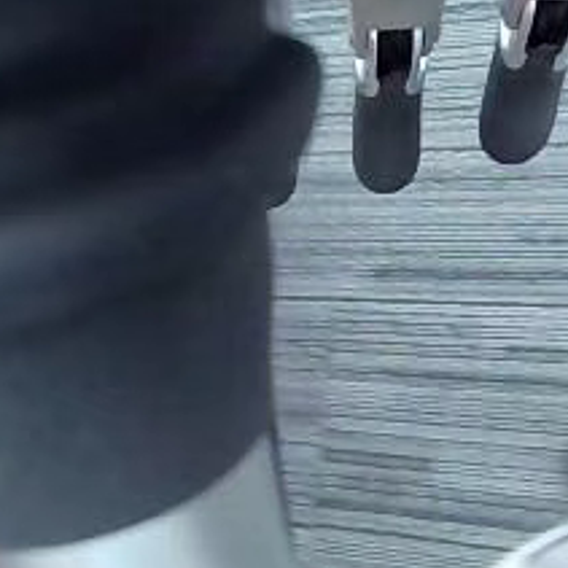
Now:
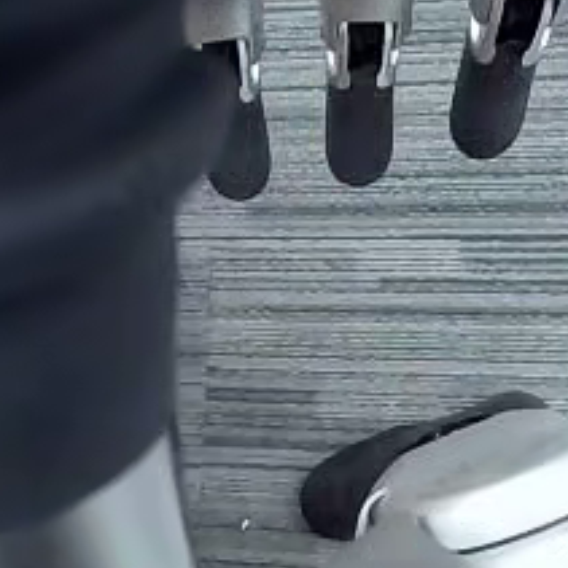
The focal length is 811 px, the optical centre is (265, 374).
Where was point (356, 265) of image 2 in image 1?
[481, 332]
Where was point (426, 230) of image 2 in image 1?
[558, 298]
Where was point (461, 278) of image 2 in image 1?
out of view
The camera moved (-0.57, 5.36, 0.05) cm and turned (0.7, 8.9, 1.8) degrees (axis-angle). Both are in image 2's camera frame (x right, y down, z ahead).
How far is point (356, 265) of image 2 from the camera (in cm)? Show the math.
Match in image 1: (481, 332)
Lens distortion: small
With the camera's turn undone = (481, 332) rotated by (-0.7, -8.9, -1.8) degrees = (349, 338)
Disparity in y = 338 - 265 = 73 px
Pixels from centre = 338 - 374 = -36 px
Depth = (focal length × move down - pixels from centre × move ahead) / disparity = (811 × 5.36 - (-36) × 0.05) / 73 = (4346.96 - (-1.8)) / 73 = 4348.76 / 73 = 59.6 cm
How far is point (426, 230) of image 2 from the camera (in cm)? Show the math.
Match in image 1: (558, 298)
Lens distortion: small
With the camera's turn undone = (558, 298) rotated by (-0.7, -8.9, -1.8) degrees = (420, 304)
Disparity in y = 304 - 230 = 74 px
Pixels from centre = 304 - 374 = -70 px
Depth = (focal length × move down - pixels from centre × move ahead) / disparity = (811 × 5.36 - (-70) × 0.05) / 74 = (4346.96 - (-3.5)) / 74 = 4350.46 / 74 = 58.8 cm
